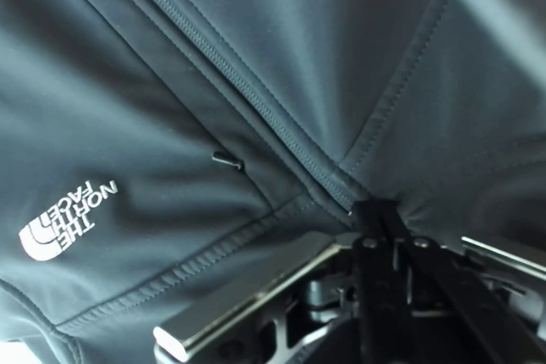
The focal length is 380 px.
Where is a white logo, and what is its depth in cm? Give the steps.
Position in the image: (62, 224)
Edge pixels: (58, 201), (83, 234)
Span in the image = sqrt((83 - 58)^2 + (234 - 201)^2) = 41 px
True span: about 2.3 cm
Distance from the camera = focal length * true span / span in the image = 380 * 2.3 / 41 = 21.3 cm
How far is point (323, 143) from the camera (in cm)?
17.2
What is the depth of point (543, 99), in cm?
15.5
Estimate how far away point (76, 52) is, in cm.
18.7
